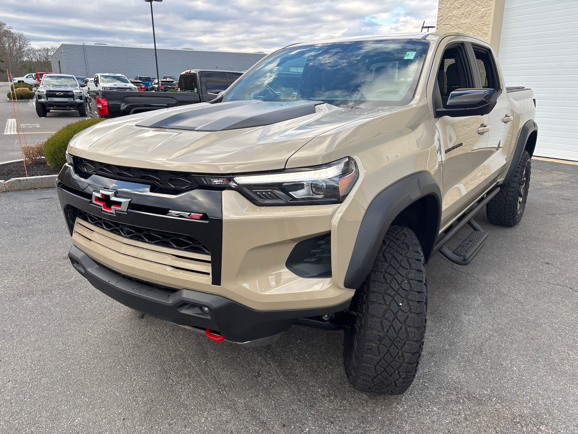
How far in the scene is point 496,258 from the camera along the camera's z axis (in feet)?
12.3

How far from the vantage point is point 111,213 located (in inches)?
70.3

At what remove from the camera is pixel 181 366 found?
2283mm

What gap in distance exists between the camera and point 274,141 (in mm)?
1672

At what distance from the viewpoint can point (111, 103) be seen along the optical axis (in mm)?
7207

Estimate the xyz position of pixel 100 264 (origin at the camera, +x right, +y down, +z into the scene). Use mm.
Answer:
(-941, 239, 2053)

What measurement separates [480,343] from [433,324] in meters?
0.30

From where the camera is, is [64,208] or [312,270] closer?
[312,270]

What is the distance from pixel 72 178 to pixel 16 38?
94549 mm

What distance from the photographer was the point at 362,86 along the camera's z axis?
8.38 ft

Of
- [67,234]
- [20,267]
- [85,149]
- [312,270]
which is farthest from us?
[67,234]

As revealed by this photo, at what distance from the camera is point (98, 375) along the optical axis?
2.21 metres

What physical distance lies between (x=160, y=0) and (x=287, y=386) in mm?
38617

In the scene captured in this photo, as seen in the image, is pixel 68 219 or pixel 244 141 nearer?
pixel 244 141

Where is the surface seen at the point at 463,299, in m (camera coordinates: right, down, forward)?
(1.28, 0.60, 3.02)

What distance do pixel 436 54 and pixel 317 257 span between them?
5.56 ft

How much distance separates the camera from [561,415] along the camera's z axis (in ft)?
6.31

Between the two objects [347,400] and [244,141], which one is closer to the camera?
[244,141]

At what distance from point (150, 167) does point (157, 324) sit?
4.57ft

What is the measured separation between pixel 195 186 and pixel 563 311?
106 inches

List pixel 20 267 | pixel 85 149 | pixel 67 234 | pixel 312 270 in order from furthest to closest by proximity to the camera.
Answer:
pixel 67 234 → pixel 20 267 → pixel 85 149 → pixel 312 270

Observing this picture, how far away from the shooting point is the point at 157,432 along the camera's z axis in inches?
72.7

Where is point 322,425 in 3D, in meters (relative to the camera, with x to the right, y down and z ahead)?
(0.15, 0.95, 1.88)
